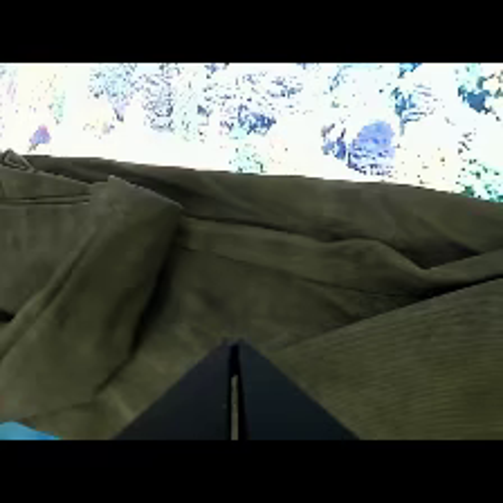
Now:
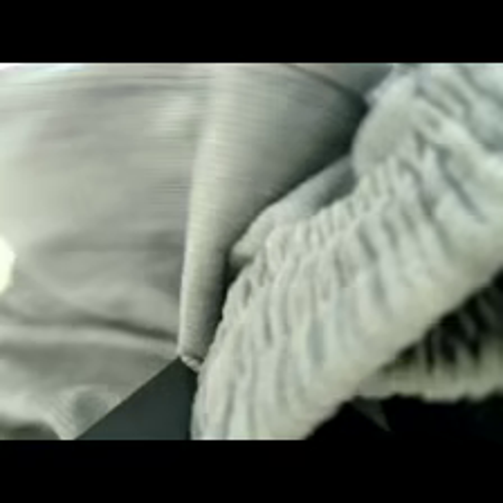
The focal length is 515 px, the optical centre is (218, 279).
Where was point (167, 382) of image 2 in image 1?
on the gripper
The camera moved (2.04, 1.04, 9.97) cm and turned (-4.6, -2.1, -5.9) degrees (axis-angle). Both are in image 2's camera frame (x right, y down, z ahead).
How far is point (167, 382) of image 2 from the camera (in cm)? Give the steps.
Same point in image 1: it moves with the camera, so can't triangulate
Estimated depth: about 12.8 cm
